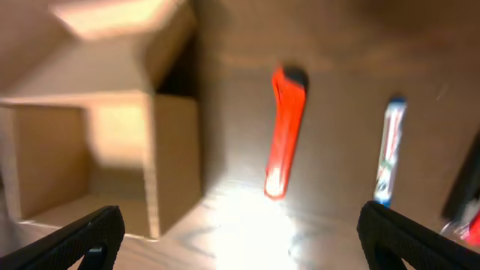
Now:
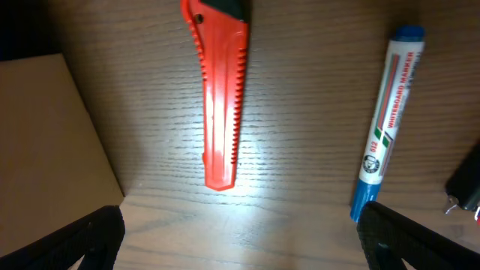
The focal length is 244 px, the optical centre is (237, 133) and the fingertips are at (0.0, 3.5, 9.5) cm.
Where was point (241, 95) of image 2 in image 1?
[297, 133]
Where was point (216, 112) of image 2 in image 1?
[280, 143]
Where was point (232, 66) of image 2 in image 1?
[294, 115]
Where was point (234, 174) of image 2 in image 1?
[286, 187]
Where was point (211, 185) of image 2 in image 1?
[269, 195]
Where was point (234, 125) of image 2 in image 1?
[290, 153]
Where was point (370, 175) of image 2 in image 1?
[380, 194]
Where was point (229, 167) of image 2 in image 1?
[283, 181]
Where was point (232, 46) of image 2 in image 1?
[296, 104]
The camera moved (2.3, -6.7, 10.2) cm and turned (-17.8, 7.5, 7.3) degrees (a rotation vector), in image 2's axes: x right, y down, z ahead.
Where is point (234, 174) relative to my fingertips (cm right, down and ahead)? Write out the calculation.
Same point in image 1: (286, 187)
Lens distortion: small
With the camera's turn undone = (286, 187) rotated by (17.8, -7.5, -7.3) degrees = (254, 106)
Shift in y = 106 − 174 = -68 px
Pixels from centre = 106 − 133 = -27 px
Depth = (focal length × move down − pixels from centre × move ahead) / shift = (244 × (-6.7) − (-27) × 10.2) / (-68) = (-1634.8 − (-275.4)) / (-68) = -1359.4 / (-68) = 20.0 cm
Right of the camera = (x − centre x) × depth / focal length = (234 − 237) × 20.0 / 244 = -0.2 cm
Down from the camera = (y − centre y) × depth / focal length = (174 − 133) × 20.0 / 244 = 3.4 cm
From the fingertips = (right, down, depth) − fingertips = (-0.2, 3.4, 20.0) − (0.0, 3.5, 9.5) = (-0.2, -0.1, 10.5) cm
Between the fingers? no
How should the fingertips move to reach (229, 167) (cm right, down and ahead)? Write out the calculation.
Same point in image 1: (283, 181)
Lens distortion: small
With the camera's turn undone = (283, 181) rotated by (17.8, -7.5, -7.3) degrees = (251, 100)
Shift in y = 100 − 167 = -67 px
Pixels from centre = 100 − 133 = -33 px
Depth = (focal length × move down − pixels from centre × move ahead) / shift = (244 × (-6.7) − (-33) × 10.2) / (-67) = (-1634.8 − (-336.6)) / (-67) = -1298.2 / (-67) = 19.4 cm
Right of the camera = (x − centre x) × depth / focal length = (229 − 237) × 19.4 / 244 = -0.6 cm
Down from the camera = (y − centre y) × depth / focal length = (167 − 133) × 19.4 / 244 = 2.7 cm
From the fingertips = (right, down, depth) − fingertips = (-0.6, 2.7, 19.4) − (0.0, 3.5, 9.5) = (-0.6, -0.8, 9.9) cm
Between the fingers? no
